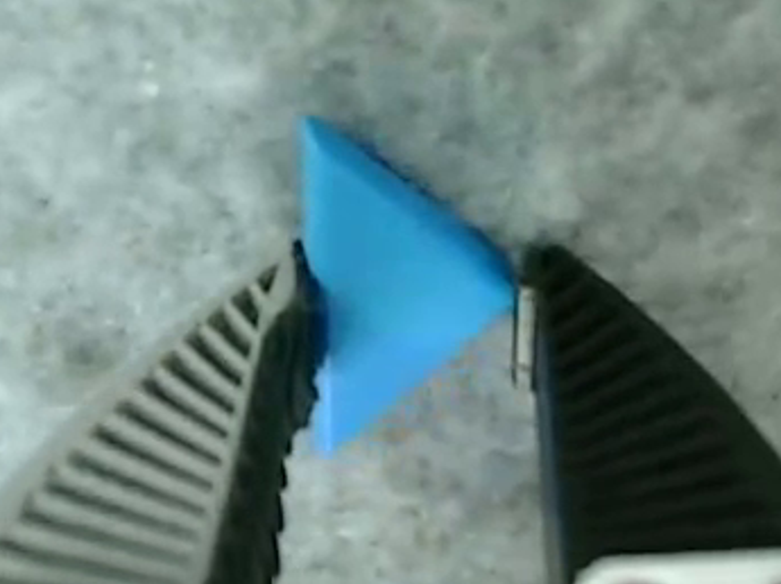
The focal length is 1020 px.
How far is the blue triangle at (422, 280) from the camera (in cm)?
11.2
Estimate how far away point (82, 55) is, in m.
0.101
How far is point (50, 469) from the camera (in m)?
0.089
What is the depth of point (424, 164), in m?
0.110
